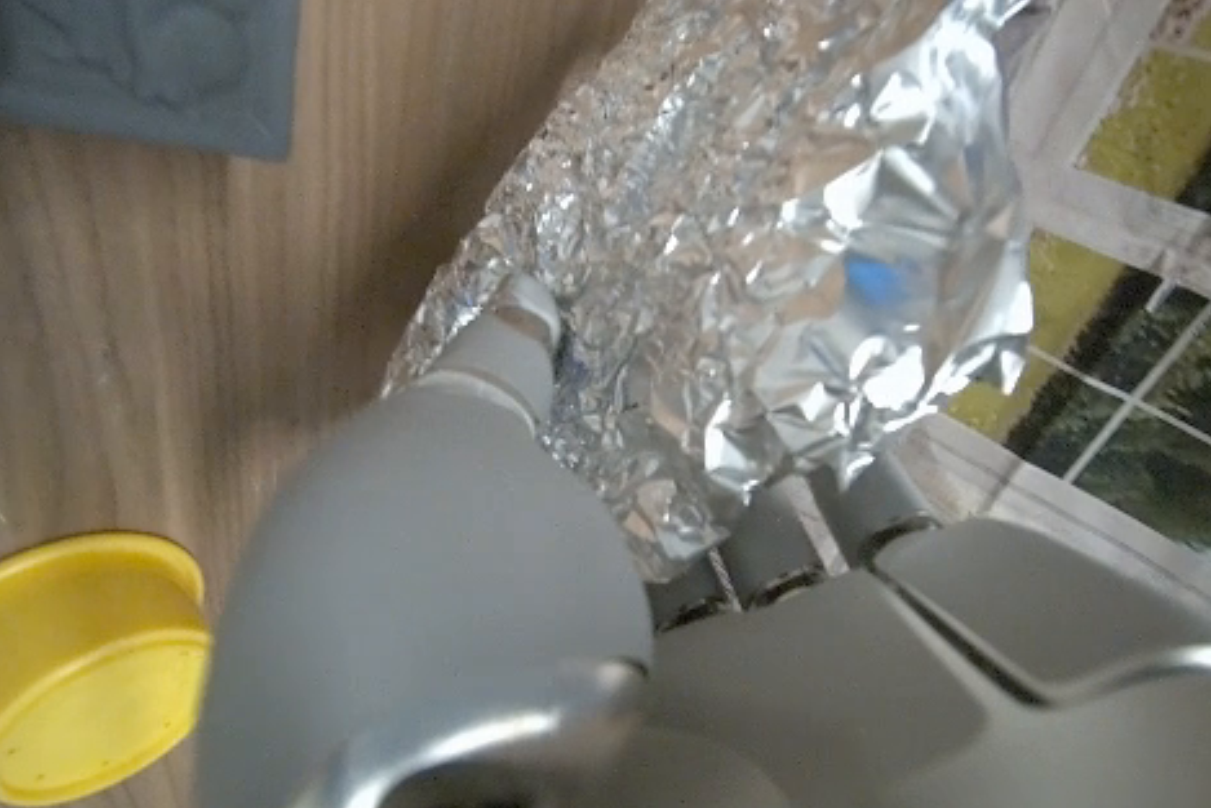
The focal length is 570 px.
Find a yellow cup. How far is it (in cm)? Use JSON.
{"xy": [50, 672], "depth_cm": 18.2}
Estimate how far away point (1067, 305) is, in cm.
45.3
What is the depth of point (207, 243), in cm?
18.4
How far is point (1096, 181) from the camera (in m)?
0.424
